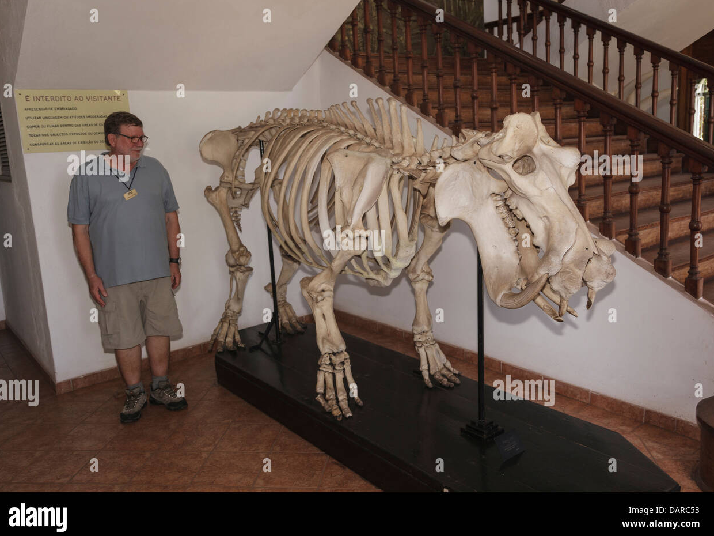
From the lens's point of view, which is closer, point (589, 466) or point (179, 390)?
point (589, 466)

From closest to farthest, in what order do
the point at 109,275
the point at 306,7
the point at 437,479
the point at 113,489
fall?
1. the point at 437,479
2. the point at 113,489
3. the point at 109,275
4. the point at 306,7

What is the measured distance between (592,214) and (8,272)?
594 cm

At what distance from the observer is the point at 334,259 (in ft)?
12.0

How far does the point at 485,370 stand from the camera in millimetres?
5318

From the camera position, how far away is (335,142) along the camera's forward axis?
3884mm

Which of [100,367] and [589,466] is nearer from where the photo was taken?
[589,466]

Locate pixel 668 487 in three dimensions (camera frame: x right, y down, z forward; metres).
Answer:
(1.46, 1.03, 2.76)

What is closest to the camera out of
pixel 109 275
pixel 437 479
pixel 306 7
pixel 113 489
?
pixel 437 479

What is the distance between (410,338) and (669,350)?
263cm

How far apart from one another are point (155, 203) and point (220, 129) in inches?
60.9

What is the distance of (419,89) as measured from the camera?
5.78 meters

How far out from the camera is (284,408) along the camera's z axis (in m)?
4.20

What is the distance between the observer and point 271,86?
6007mm

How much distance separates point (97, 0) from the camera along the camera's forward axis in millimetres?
4022

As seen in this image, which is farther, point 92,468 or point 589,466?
point 92,468

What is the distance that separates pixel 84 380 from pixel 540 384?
3.97 metres

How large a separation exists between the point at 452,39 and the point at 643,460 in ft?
11.5

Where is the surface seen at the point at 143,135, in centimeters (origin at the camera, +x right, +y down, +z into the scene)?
(-163, -101, 446)

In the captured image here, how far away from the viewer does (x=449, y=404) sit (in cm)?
374

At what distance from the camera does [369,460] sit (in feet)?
11.2

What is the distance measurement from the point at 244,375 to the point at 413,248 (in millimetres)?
1892

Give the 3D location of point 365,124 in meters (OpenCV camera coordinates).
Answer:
(0.05, -0.92, 3.75)
